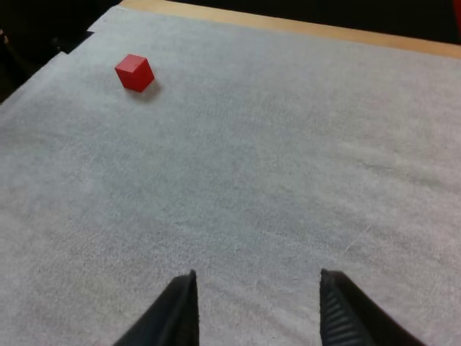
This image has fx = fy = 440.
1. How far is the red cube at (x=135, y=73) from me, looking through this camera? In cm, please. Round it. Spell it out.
Sixty-eight centimetres
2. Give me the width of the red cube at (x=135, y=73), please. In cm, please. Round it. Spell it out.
Five centimetres
